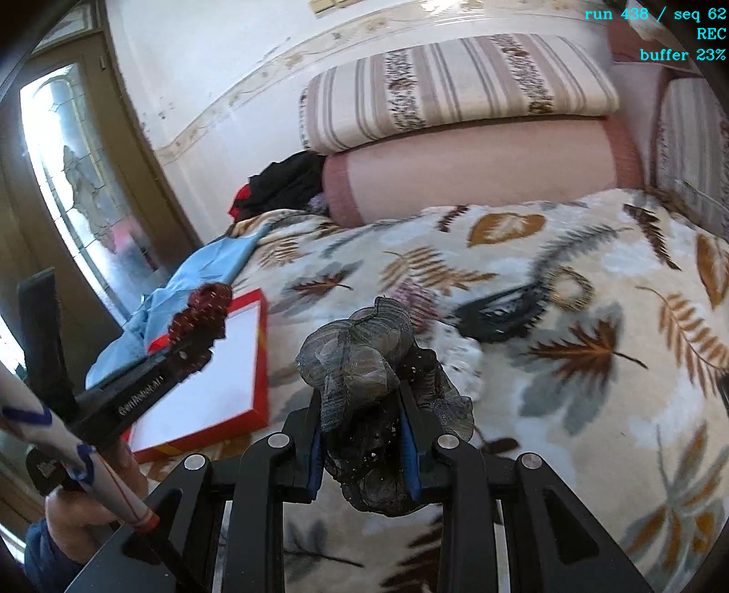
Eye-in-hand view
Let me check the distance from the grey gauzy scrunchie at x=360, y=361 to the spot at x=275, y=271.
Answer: Close to 506 mm.
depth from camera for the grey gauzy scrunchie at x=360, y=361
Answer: The camera is 95 mm from the grey gauzy scrunchie at x=360, y=361.
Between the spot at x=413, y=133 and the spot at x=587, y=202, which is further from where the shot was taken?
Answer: I think the spot at x=413, y=133.
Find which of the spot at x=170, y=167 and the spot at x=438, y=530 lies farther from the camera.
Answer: The spot at x=170, y=167 is farther.
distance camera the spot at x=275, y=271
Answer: Roughly 558 mm.
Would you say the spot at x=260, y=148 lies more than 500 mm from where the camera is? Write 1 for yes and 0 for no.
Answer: 1
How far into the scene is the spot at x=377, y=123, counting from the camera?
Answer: I'd estimate 471 mm.
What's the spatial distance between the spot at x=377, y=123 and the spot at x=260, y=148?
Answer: 631 mm
